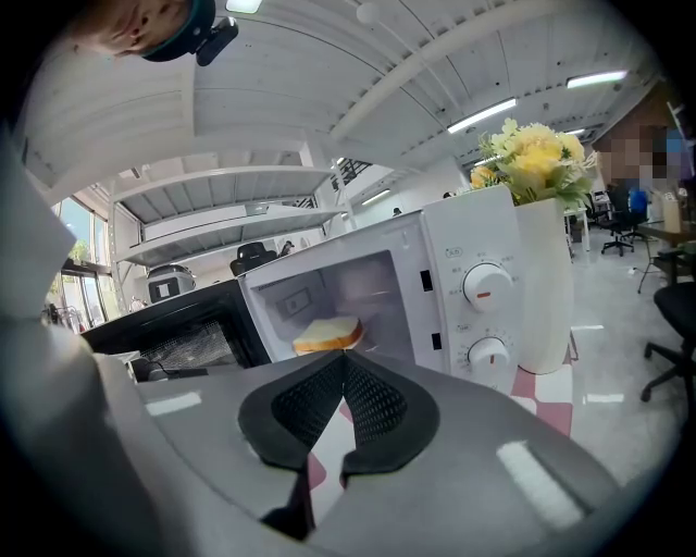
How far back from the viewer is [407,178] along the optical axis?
415.9cm

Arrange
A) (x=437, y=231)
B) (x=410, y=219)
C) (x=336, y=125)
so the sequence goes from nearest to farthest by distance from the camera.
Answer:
(x=437, y=231) < (x=410, y=219) < (x=336, y=125)

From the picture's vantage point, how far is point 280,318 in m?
0.36

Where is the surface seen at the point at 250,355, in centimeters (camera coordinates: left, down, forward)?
(19.5, 17.0, 28.1)

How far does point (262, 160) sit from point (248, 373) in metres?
3.52

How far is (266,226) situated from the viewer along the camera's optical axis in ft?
4.40

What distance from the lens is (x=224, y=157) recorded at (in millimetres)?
2001

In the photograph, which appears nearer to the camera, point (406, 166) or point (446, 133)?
point (446, 133)

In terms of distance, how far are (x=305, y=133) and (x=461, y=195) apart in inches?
104.49

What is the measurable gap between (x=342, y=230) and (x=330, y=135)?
5.374ft

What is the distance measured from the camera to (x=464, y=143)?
9.282 ft

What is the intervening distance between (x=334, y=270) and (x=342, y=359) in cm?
43.0

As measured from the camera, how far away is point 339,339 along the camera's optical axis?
286 mm

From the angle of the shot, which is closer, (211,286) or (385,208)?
(211,286)

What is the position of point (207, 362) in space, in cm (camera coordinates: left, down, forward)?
(25.3, 16.7, 21.9)

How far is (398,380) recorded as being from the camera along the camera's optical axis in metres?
0.07

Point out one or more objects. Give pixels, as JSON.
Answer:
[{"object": "white vase", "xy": [545, 284]}]

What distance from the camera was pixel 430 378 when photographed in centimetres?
6.4
